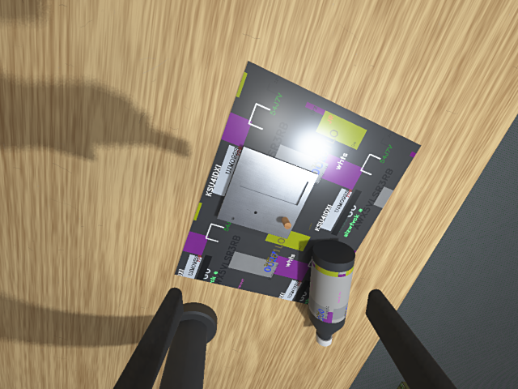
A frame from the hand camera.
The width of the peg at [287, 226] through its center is 1.1 cm.
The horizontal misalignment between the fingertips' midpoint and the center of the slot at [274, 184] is 4.4 cm.
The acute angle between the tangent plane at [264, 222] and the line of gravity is 90°.
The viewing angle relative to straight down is 22°.
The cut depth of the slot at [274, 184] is 0.4 cm.
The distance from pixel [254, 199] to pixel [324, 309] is 21.3 cm.
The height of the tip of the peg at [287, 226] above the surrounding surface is 2.0 cm.
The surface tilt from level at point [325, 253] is 90°.
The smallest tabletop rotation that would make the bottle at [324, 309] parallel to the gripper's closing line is 88°.
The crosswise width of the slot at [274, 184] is 4.1 cm.
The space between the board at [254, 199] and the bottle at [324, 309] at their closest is 4.4 cm.
